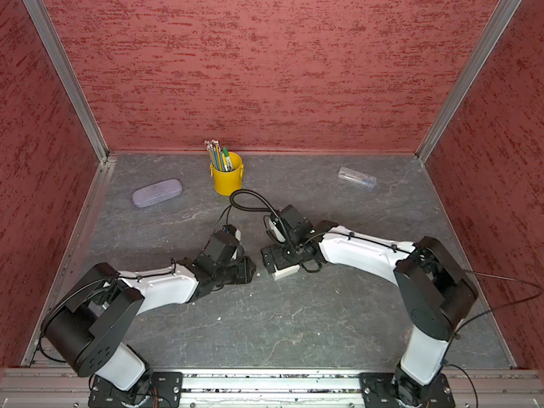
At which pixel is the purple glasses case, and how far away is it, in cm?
(148, 194), 107.4 cm
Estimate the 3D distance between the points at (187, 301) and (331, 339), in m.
0.41
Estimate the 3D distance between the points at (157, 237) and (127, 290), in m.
0.52
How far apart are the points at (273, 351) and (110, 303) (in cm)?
46.8
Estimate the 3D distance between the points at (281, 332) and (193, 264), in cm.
31.7
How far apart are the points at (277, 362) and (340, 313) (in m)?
0.20
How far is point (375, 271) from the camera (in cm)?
57.0
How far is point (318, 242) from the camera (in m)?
0.66
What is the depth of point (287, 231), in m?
0.74
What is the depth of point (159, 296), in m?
0.56
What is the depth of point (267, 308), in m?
0.88
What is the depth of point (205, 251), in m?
0.73
